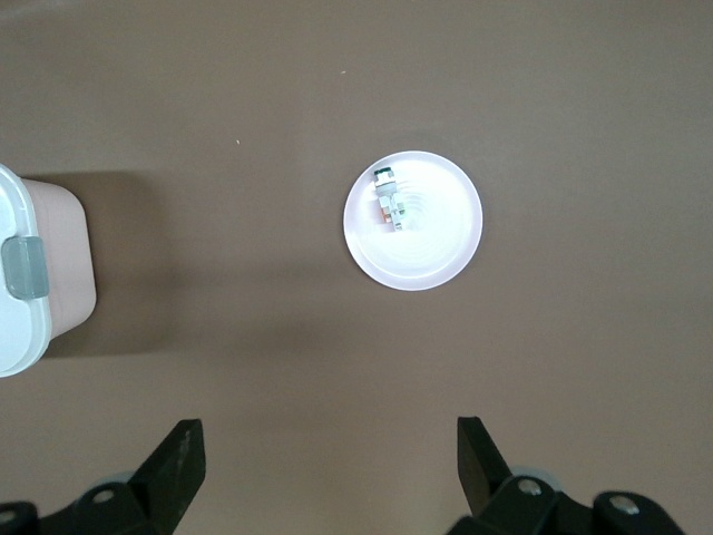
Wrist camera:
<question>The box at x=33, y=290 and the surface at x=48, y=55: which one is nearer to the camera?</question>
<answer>the box at x=33, y=290</answer>
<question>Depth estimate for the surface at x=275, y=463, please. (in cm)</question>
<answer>64.2 cm</answer>
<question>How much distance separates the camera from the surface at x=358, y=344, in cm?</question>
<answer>61.6 cm</answer>
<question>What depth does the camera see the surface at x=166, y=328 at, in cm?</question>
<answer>61.4 cm</answer>
